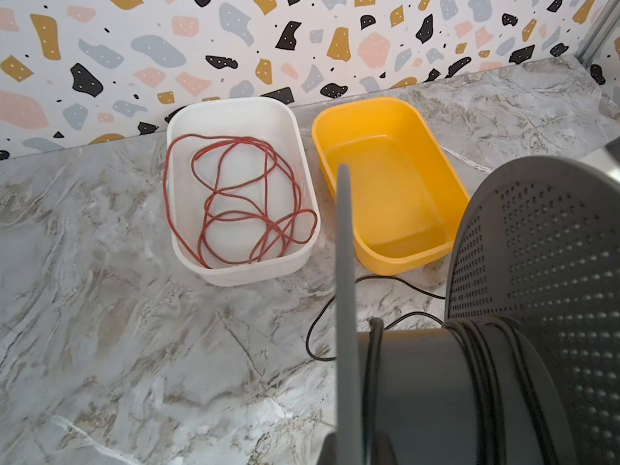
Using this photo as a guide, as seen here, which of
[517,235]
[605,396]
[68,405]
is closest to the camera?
[605,396]

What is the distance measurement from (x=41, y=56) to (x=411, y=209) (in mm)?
482

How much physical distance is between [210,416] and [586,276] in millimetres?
392

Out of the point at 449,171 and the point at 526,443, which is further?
the point at 449,171

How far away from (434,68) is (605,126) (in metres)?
0.33

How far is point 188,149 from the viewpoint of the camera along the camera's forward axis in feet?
1.72

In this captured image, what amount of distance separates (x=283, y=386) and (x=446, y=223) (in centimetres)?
29.2

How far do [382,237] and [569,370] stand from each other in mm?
400

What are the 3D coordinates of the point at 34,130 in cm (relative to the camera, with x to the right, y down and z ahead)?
(-35.8, -12.5, 54.8)

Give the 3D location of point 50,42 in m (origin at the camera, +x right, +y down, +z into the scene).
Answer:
(-0.288, -0.201, 0.472)

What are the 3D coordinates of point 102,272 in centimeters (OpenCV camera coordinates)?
(-24.3, 4.7, 47.0)

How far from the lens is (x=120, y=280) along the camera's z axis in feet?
1.52

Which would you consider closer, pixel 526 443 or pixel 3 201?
pixel 526 443

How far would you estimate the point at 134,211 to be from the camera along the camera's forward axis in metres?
0.51

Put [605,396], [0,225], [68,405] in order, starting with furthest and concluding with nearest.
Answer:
[0,225] → [68,405] → [605,396]

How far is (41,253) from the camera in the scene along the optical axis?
48.3 centimetres

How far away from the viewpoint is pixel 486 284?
134 mm

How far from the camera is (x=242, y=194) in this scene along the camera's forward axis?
1.698ft

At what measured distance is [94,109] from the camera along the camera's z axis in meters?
0.55

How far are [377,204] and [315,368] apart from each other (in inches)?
8.96

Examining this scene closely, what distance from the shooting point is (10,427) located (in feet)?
1.28

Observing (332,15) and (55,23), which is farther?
(332,15)

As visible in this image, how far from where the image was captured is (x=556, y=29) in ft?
2.15
